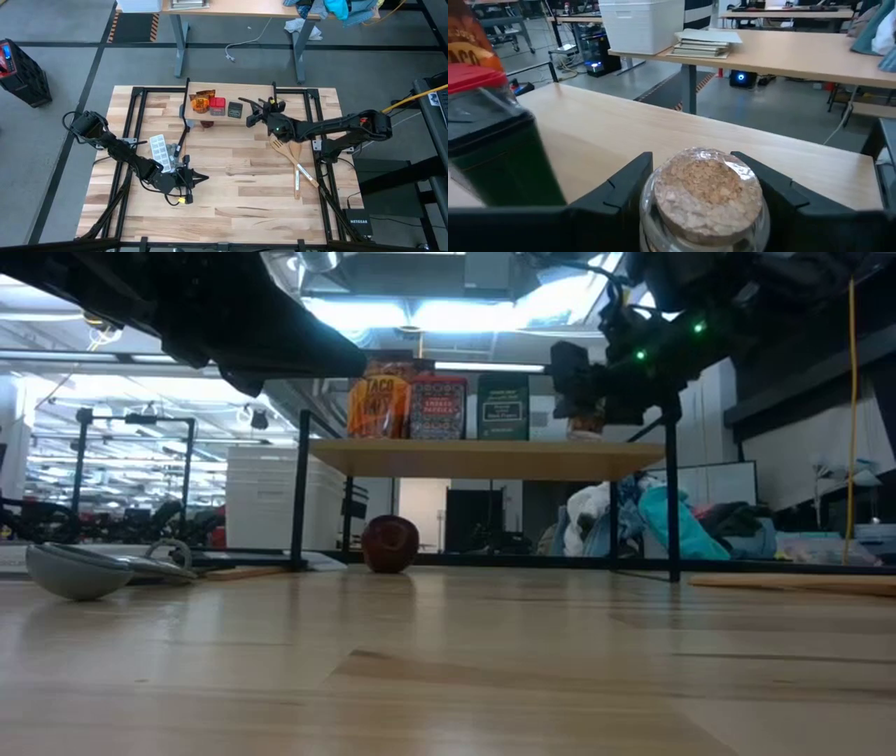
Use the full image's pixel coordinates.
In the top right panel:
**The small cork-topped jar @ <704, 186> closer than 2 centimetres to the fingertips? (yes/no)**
no

